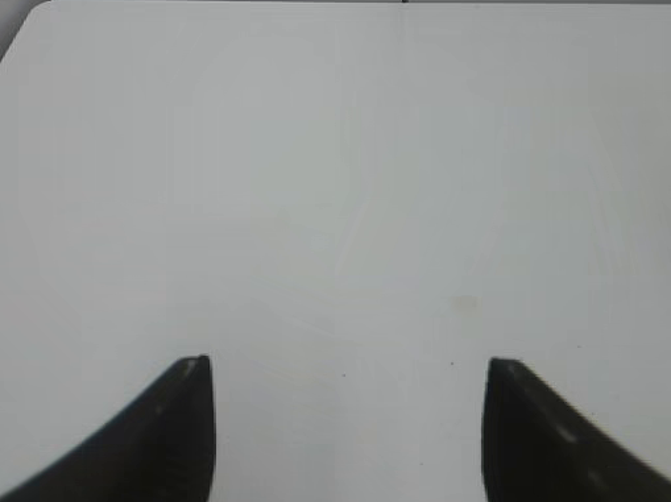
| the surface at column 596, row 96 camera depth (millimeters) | 568 |
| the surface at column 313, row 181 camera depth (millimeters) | 496 |
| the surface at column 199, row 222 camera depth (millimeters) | 467 |
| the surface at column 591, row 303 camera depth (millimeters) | 423 |
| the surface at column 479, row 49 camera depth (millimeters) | 617 |
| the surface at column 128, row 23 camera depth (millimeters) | 641 |
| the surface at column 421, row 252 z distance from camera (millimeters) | 450 |
